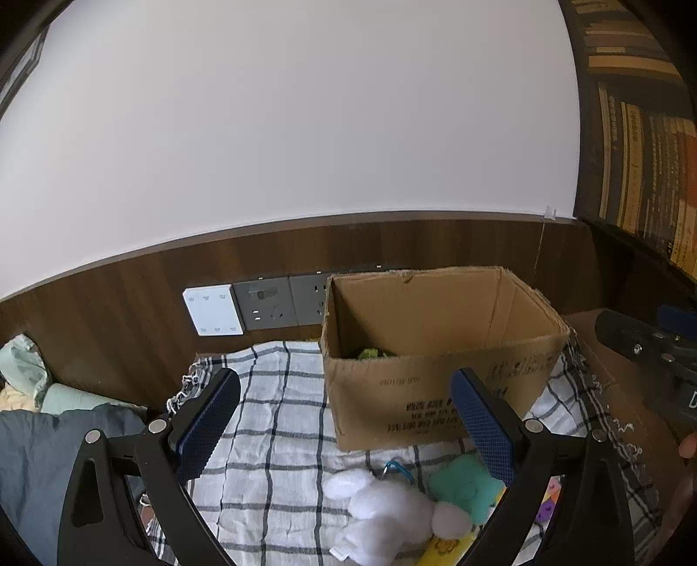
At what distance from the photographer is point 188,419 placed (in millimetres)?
67

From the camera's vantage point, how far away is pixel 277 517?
198 mm

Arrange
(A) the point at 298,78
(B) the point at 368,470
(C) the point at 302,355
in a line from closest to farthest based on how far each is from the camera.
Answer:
(B) the point at 368,470, (A) the point at 298,78, (C) the point at 302,355

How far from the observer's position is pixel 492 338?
0.350m

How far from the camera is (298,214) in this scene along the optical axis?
0.369m

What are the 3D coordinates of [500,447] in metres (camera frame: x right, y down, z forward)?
(0.046, 0.045, 0.060)

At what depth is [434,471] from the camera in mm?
233

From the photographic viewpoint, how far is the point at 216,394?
8.3 centimetres

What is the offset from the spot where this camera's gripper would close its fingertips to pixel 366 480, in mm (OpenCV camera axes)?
(20, 139, 76)

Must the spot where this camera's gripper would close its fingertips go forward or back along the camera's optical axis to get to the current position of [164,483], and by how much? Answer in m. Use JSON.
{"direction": "back", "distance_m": 0.091}

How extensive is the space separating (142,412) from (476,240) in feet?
2.825

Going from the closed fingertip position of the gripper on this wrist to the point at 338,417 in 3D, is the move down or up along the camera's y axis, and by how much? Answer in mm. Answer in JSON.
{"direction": "down", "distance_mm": 77}

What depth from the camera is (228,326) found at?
395 mm

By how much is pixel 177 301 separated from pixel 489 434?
44.8cm

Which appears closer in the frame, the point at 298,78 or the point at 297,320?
the point at 298,78

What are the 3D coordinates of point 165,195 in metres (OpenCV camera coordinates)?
(-0.281, -0.156, 0.329)

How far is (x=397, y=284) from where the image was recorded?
0.319 m

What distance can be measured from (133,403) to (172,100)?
0.750 metres

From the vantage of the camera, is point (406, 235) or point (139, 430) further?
point (139, 430)

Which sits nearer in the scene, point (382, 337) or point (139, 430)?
point (382, 337)

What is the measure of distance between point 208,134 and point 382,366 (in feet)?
1.214

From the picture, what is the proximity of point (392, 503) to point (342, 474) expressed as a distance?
63 millimetres

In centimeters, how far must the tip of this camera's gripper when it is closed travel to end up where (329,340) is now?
10.1

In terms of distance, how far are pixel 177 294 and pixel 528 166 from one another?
2.030 feet

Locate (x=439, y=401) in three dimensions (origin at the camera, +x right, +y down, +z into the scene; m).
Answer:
(0.084, 0.095, 0.216)

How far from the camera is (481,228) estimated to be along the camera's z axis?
343 millimetres

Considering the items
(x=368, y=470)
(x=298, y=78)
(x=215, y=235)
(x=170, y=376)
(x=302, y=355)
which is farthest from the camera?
(x=170, y=376)
